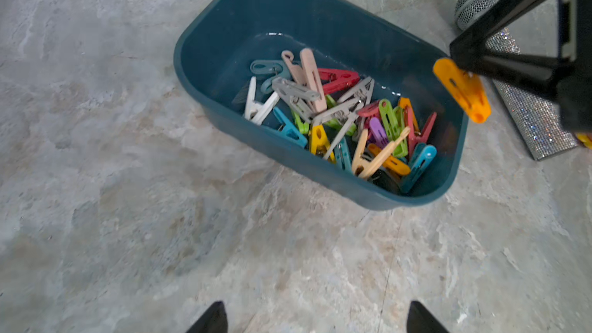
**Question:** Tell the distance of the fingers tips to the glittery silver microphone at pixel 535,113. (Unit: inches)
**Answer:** around 13.2 in

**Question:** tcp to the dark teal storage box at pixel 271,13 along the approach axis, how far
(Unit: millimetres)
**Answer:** around 257 mm

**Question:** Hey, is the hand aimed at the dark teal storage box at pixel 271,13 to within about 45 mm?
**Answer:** no

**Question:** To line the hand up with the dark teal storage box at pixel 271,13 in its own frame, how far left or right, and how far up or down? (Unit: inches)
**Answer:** 1.9 in left and 3.6 in up

